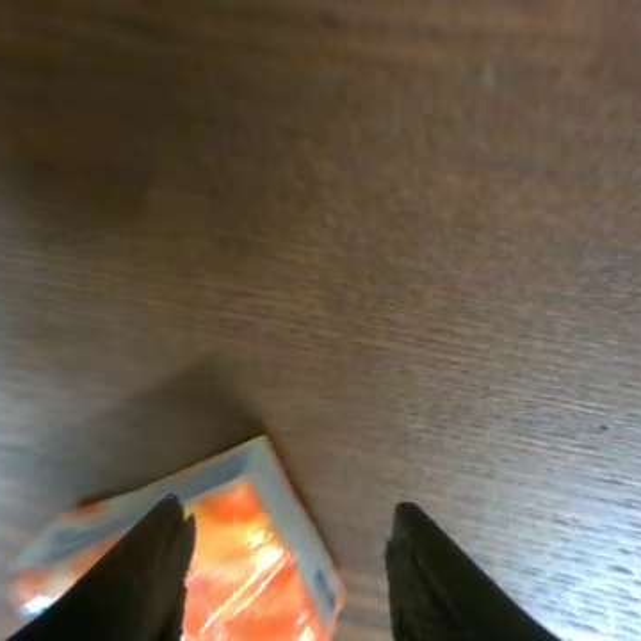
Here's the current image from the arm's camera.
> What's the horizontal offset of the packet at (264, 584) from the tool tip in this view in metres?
0.005 m left.
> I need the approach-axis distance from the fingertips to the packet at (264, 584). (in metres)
Approximately 0.027 m.
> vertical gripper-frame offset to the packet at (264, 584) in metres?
0.044 m down.
